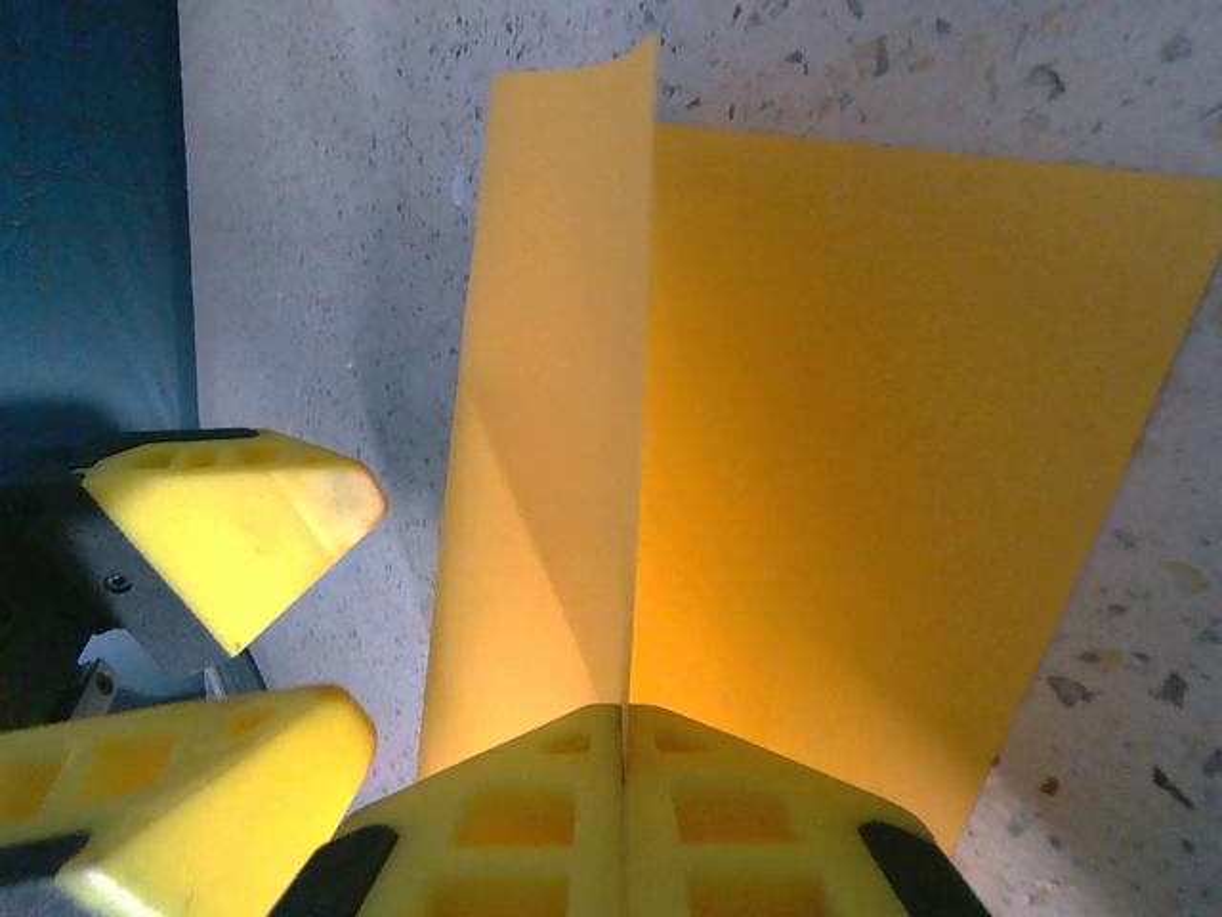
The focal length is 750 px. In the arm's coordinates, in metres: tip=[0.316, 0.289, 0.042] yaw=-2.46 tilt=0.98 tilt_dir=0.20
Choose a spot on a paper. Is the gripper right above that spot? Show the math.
Paper: at (913, 348)
Where the gripper would land: (773, 693)
Error right in the picture: about 0.020 m
Error up in the picture: about 0.049 m
Picture right, in the arm's axes = (cos(yaw), sin(yaw)) = (cos(-2.46), sin(-2.46)) = (-0.777, -0.630)
Picture up, in the arm's axes = (-sin(yaw), cos(yaw)) = (0.630, -0.777)
Move = error right * picture right + error up * picture up = 0.020 * (-0.777, -0.630) + 0.049 * (0.630, -0.777) = (0.015, -0.051) m
Target = tip + move = (0.316, 0.289) + (0.015, -0.051) = (0.331, 0.238) m
Distance to move = sqrt(0.015^2 + (-0.051)^2) = 0.053 m
Lined up (within 0.02 m)? 0.053 >= 0.02, so no
